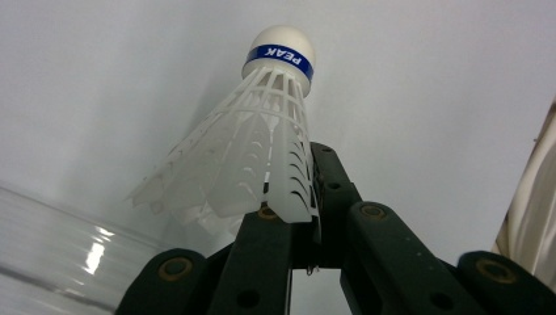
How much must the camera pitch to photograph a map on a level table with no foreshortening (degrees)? 4 deg.
